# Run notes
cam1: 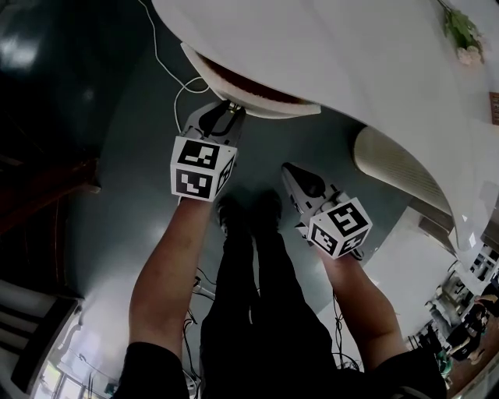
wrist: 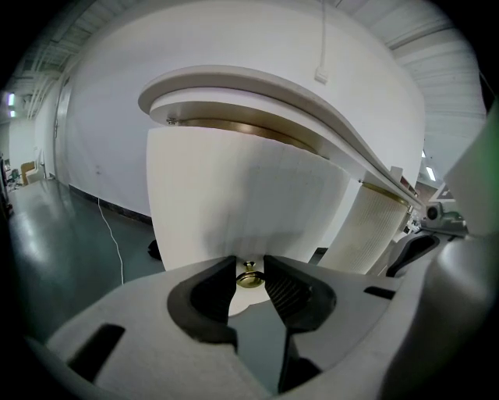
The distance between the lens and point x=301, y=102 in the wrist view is 8.6 centimetres.
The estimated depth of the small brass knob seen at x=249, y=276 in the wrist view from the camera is 9.6 centimetres.
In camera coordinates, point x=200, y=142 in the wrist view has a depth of 7.6 centimetres.
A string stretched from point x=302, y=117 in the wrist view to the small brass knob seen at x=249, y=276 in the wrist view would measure 17.9 centimetres.
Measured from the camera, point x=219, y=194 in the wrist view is 8.8 centimetres away.
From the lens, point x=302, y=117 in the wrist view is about 11.6 centimetres away.
